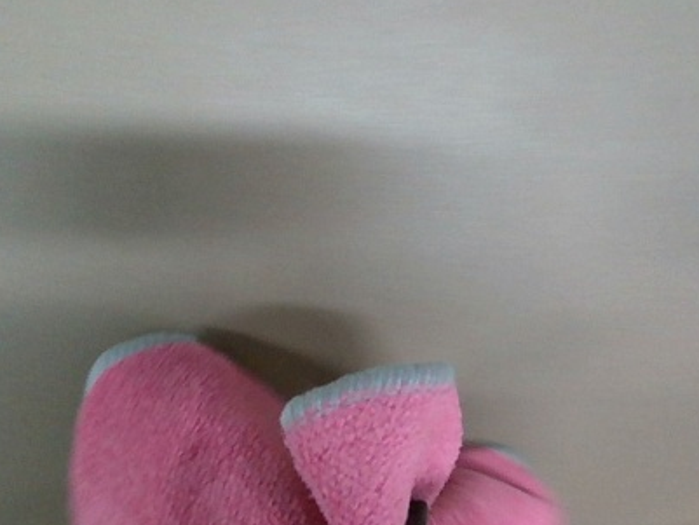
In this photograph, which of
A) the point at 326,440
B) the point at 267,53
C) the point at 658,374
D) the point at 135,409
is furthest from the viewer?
the point at 658,374

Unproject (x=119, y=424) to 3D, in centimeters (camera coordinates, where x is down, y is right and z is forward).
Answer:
(4.1, -5.8, 17.7)

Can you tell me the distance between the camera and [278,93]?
203mm

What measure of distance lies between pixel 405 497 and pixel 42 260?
0.426ft

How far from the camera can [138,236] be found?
0.207 meters

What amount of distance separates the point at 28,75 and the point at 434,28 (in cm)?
11.5

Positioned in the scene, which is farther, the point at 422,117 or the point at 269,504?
the point at 422,117

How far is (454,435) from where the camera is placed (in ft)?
0.525

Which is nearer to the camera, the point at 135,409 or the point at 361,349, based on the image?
the point at 135,409

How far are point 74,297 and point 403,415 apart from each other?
0.114 metres

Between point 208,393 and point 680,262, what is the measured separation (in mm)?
158

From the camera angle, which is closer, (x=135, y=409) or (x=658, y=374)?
(x=135, y=409)

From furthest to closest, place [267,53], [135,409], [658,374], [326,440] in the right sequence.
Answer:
[658,374] → [267,53] → [135,409] → [326,440]

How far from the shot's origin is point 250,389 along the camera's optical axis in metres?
0.184

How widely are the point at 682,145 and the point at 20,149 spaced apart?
0.201m

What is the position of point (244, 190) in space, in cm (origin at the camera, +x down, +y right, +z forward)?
(-2.1, -3.0, 20.7)

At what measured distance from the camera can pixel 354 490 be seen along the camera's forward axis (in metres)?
0.136

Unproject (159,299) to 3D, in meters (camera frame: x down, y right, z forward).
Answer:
(0.011, -0.056, 0.210)

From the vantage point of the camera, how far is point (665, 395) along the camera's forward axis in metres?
0.225

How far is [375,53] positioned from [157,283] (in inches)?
3.71

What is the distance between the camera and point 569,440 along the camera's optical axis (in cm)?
22.5

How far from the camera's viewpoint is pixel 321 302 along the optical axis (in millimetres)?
214

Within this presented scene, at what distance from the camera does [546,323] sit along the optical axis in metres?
0.219
